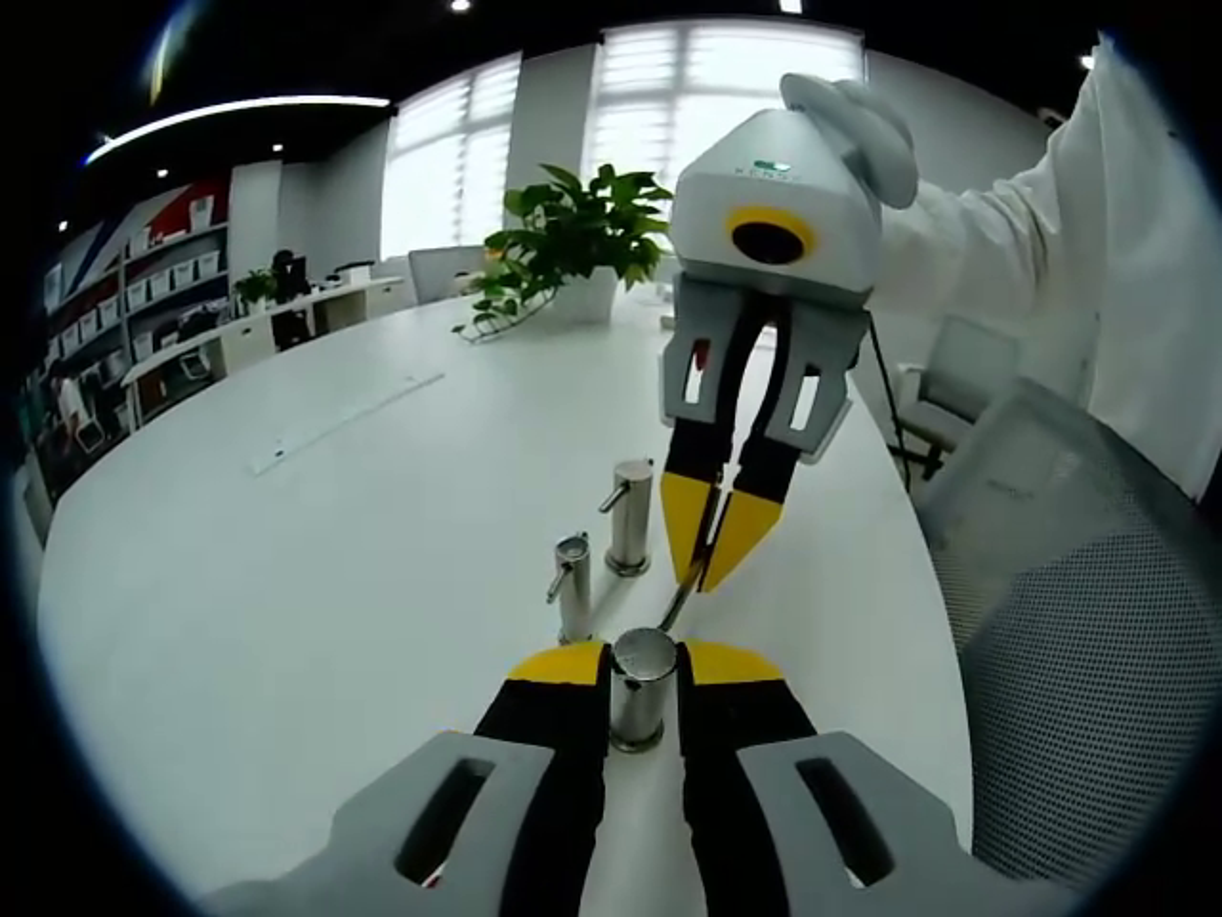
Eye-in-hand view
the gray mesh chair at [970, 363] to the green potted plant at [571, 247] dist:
1850 mm.
